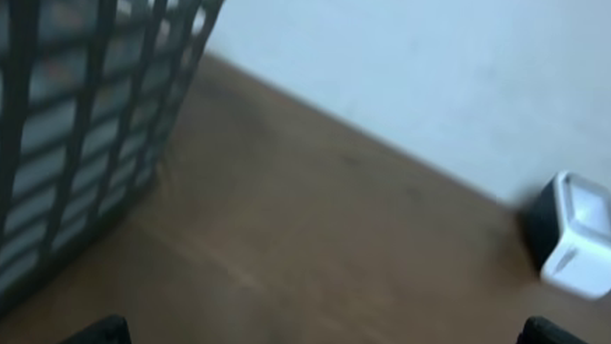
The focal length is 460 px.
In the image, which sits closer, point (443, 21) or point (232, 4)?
point (443, 21)

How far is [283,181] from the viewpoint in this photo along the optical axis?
0.44 meters

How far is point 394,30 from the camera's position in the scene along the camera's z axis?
0.53 meters

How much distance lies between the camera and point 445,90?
55.2 centimetres

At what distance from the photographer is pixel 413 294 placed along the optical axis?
15.29 inches

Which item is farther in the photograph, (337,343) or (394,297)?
(394,297)

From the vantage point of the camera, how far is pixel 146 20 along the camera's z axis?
0.19 metres

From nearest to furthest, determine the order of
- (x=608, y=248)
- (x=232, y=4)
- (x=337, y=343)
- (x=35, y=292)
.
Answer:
(x=35, y=292)
(x=337, y=343)
(x=608, y=248)
(x=232, y=4)

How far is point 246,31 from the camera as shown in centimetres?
57.6

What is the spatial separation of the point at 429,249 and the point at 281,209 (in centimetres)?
15.8

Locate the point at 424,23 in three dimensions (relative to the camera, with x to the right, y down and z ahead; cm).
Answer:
(13.7, -17.2, 52.2)

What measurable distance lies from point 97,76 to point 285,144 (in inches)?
12.76

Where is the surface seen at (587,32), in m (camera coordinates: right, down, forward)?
(0.310, -0.153, 0.487)

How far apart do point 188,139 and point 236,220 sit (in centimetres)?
10.9

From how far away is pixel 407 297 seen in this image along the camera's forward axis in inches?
15.14

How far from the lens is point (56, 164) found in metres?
0.19

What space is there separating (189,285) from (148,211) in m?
0.07

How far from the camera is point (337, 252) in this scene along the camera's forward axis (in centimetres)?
39.4

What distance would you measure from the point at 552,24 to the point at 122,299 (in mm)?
501

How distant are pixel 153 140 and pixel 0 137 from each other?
0.14m

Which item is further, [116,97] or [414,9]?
[414,9]

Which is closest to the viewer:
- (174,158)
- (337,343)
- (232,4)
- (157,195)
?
(337,343)

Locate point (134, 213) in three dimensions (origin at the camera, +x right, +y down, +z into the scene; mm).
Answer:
(-126, 31, 341)
